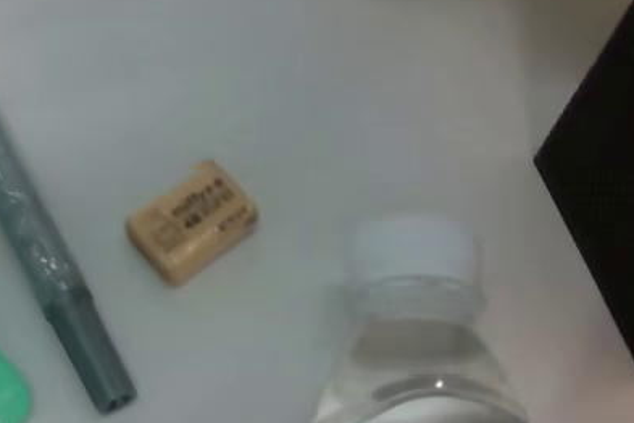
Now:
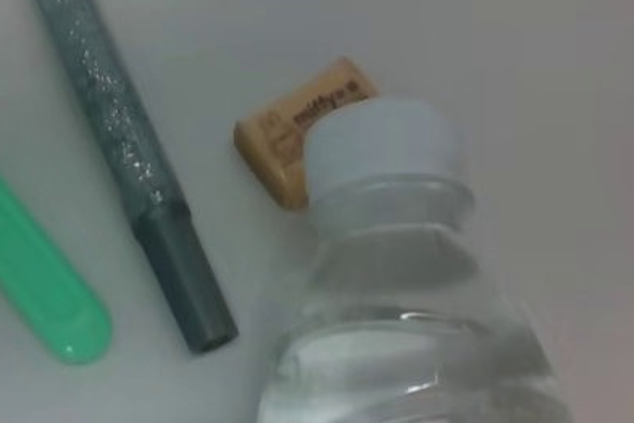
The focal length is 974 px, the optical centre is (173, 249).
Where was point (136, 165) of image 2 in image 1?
[42, 261]
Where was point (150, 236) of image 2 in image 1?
[59, 318]
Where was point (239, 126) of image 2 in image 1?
[128, 221]
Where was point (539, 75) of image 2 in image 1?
[371, 160]
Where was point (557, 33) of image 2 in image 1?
[384, 125]
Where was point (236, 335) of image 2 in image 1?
[136, 394]
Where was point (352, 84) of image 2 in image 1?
[218, 181]
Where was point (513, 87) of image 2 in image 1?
[351, 172]
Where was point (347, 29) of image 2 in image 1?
[214, 136]
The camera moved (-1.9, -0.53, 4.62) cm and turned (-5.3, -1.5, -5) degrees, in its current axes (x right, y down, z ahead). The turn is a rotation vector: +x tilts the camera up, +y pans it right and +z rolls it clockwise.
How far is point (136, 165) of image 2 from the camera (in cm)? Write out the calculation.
Match in image 1: (42, 261)
Lens distortion: small
Corrected for the turn = (42, 261) rotated by (5.3, 1.5, 5) degrees = (71, 161)
Disparity in x = 71 - 136 = -65 px
Pixels from centre = 71 - 173 = -102 px
Depth = (focal length * move right - pixels from centre * move ahead) / disparity = (974 * (-1.9) - (-102) * 4.62) / (-65) = (-1850.6 - (-471.24)) / (-65) = -1379.36 / (-65) = 21.2 cm
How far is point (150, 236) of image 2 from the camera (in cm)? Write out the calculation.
Match in image 1: (59, 318)
Lens distortion: small
Corrected for the turn = (59, 318) rotated by (5.3, 1.5, 5) degrees = (83, 219)
Disparity in x = 83 - 150 = -67 px
Pixels from centre = 83 - 173 = -90 px
Depth = (focal length * move right - pixels from centre * move ahead) / disparity = (974 * (-1.9) - (-90) * 4.62) / (-67) = (-1850.6 - (-415.8)) / (-67) = -1434.8 / (-67) = 21.4 cm
